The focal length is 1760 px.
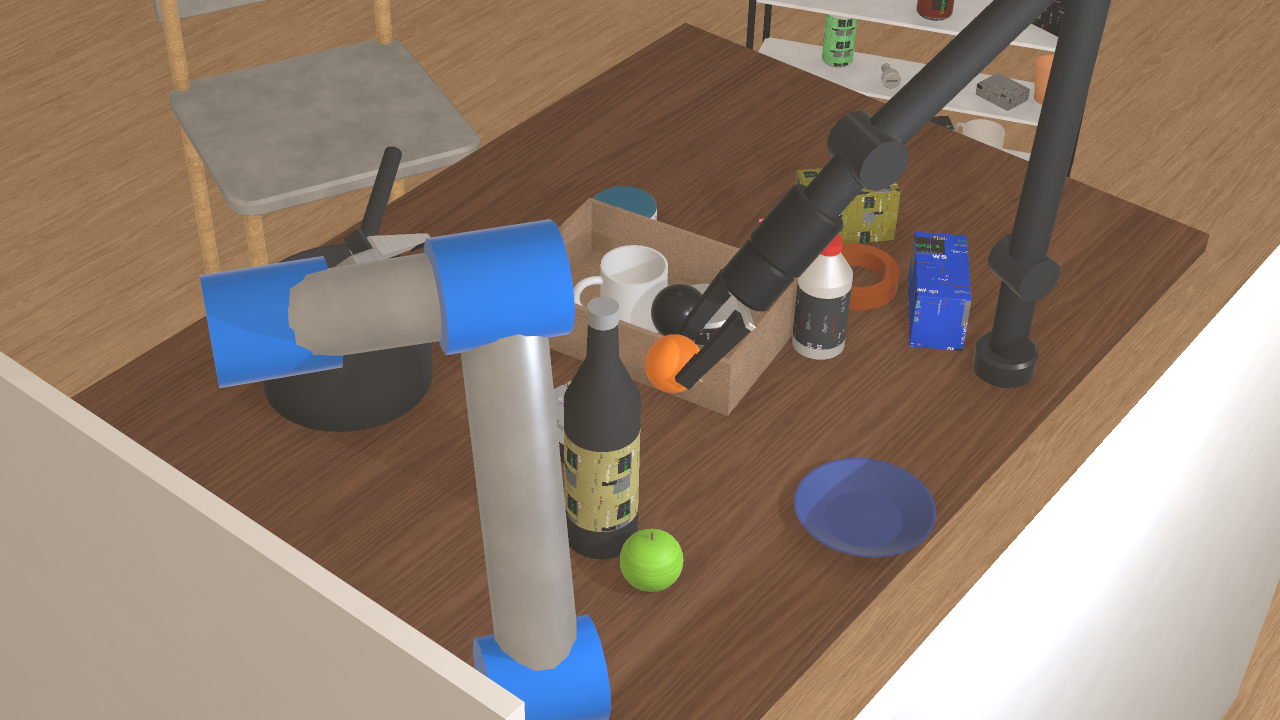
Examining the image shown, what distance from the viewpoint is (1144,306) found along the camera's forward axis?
2179 millimetres

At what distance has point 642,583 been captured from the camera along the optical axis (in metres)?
1.75

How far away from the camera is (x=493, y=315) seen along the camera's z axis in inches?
54.33

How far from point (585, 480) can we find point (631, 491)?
0.05 m

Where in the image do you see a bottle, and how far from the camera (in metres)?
[823,304], 2.018 metres

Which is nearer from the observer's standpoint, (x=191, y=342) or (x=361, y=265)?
(x=361, y=265)

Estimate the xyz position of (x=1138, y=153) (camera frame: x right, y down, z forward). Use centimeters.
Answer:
(109.0, -45.2, 384.4)

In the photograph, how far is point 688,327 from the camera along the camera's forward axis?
181.1cm

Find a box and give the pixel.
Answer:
(939, 291)

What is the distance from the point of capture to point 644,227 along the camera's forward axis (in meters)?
2.16

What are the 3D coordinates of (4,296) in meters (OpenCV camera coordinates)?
(-1.219, -0.122, 3.371)

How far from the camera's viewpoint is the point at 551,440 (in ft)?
4.77

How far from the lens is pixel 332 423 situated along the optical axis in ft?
6.39

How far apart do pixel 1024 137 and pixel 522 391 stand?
269.0 cm

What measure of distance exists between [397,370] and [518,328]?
1.849 feet

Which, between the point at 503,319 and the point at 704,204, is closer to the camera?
the point at 503,319

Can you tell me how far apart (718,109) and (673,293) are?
568 millimetres

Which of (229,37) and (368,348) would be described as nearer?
(368,348)

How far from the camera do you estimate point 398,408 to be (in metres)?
1.97
